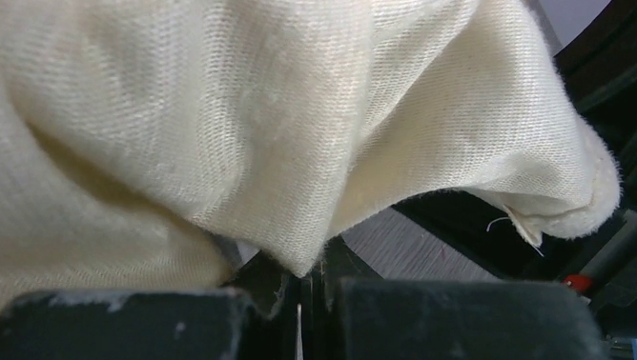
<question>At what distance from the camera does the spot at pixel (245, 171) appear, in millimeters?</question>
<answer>approx. 78mm</answer>
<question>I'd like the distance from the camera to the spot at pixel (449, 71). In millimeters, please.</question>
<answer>approx. 88mm</answer>
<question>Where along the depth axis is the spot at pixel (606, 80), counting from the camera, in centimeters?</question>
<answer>approx. 11.3cm</answer>
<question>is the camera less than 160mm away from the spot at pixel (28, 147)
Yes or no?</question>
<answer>yes</answer>
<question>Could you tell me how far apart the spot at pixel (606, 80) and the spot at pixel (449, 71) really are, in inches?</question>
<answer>approx. 2.3in</answer>
